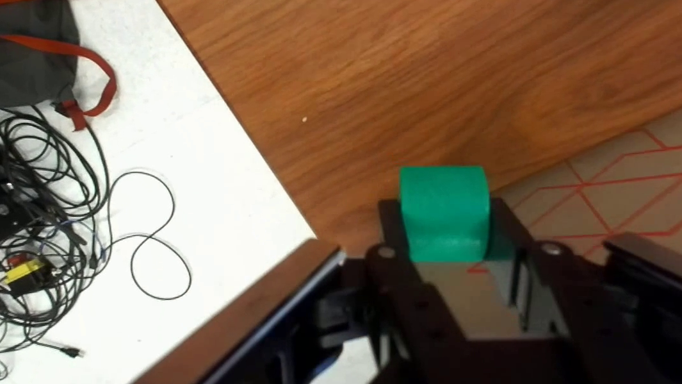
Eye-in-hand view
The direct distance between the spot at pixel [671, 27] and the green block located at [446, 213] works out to 18.6 centimetres.
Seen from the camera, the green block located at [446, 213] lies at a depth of 15.5 centimetres.
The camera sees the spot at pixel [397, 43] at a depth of 25.2 centimetres.
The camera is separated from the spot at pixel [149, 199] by 115.1 centimetres.
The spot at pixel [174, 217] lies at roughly 116.9 centimetres from the camera.
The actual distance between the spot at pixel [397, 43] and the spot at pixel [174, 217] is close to 102.5 centimetres.
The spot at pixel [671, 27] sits 23.6 centimetres from the camera.
